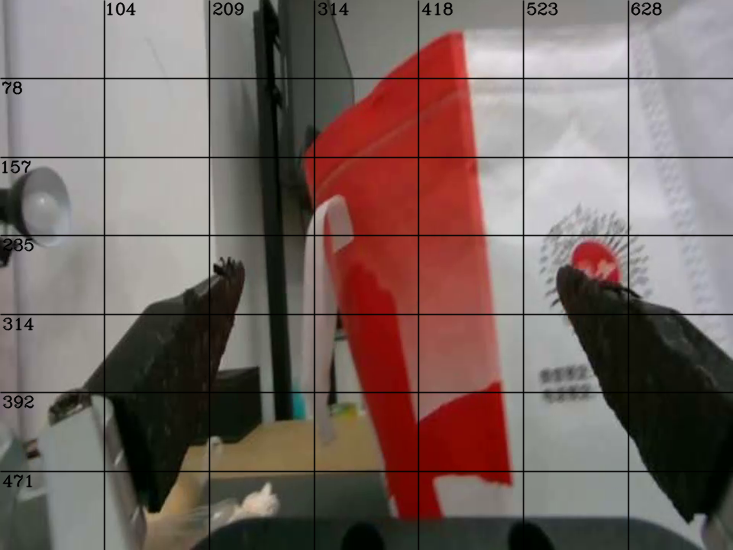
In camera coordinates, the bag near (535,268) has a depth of 16.8 cm.
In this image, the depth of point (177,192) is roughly 89.3 cm.
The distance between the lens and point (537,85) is 18.2 cm.
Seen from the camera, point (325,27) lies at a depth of 120.1 cm.
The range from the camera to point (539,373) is 16.1 cm.
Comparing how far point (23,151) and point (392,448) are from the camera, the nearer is point (392,448).
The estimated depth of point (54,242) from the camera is 79.2 cm.
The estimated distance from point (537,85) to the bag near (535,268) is 7.0 cm.
